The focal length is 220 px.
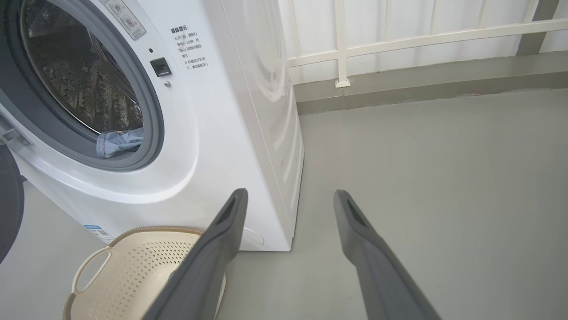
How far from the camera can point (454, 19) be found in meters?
0.860

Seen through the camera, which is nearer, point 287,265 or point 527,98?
point 287,265

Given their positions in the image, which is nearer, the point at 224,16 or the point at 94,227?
the point at 224,16

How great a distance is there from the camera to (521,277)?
0.379 m

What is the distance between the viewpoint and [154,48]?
271mm

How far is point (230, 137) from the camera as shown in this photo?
1.053 feet

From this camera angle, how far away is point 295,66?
1.125m

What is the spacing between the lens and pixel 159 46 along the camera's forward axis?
0.884 feet

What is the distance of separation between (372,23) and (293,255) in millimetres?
991

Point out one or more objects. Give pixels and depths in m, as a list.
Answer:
- white railing [399,42]: 0.930 m

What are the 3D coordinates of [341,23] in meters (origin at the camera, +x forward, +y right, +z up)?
(0.907, 0.241, 0.575)

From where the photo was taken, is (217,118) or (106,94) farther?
(106,94)

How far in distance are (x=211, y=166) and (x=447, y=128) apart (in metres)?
0.820

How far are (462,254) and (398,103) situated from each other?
28.43 inches

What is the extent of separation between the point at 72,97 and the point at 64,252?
56.7cm

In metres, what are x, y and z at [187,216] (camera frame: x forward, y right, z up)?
(0.473, -0.208, -0.120)

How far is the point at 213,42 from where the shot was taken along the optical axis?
0.245 meters

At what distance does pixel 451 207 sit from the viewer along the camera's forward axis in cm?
52.6
